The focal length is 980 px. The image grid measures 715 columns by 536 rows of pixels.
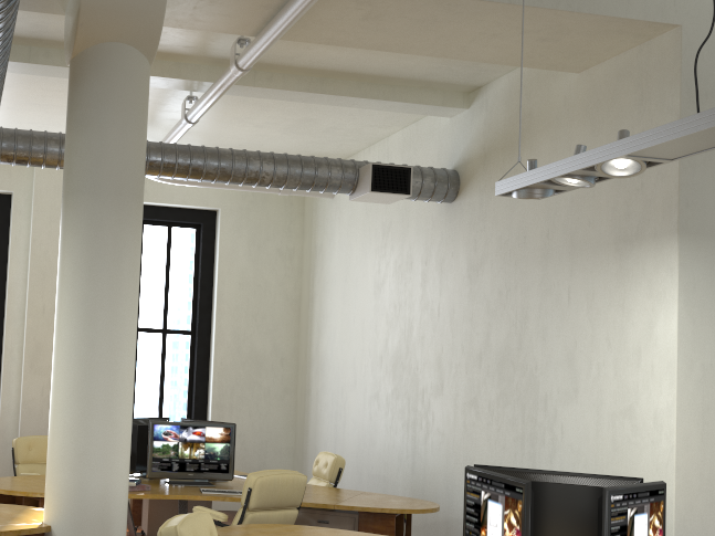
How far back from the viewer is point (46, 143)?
26.7 feet

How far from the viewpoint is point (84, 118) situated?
586cm

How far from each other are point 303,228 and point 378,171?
439cm

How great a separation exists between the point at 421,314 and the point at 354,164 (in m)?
1.76

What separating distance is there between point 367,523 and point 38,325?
555 centimetres

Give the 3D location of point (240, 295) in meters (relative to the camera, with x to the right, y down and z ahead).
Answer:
(-1.52, 0.36, 12.98)

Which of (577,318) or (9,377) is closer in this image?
(577,318)

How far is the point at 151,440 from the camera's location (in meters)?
8.38

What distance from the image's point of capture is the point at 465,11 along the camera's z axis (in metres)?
6.79

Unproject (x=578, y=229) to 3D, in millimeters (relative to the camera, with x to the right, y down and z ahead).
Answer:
(1589, -278, 7947)

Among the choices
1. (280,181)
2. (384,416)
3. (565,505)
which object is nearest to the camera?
(565,505)

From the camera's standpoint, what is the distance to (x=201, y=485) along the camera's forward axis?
27.7 feet

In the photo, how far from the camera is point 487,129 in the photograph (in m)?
9.28

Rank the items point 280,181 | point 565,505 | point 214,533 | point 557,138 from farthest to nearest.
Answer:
1. point 280,181
2. point 557,138
3. point 565,505
4. point 214,533

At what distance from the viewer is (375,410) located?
429 inches

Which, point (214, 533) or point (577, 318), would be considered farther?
point (577, 318)

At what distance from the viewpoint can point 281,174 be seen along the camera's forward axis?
29.4 feet

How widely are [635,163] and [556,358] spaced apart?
281 centimetres

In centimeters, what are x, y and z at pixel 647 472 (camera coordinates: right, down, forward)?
(184, 135, 704)

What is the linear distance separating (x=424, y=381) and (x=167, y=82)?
382 cm

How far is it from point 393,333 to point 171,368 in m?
11.1

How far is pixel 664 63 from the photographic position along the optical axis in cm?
727

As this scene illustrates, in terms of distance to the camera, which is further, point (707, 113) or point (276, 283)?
point (276, 283)
